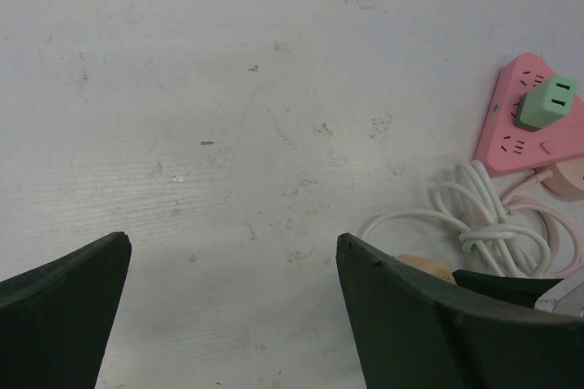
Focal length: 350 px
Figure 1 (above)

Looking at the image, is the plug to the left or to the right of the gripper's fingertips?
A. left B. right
B

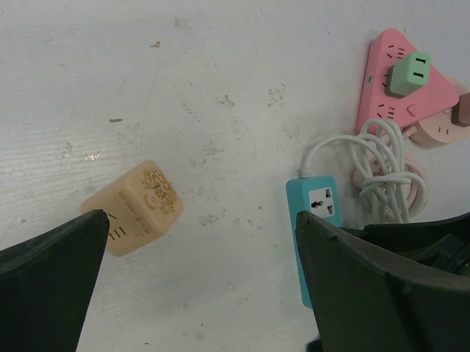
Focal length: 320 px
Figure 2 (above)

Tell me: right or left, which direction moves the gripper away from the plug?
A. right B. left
A

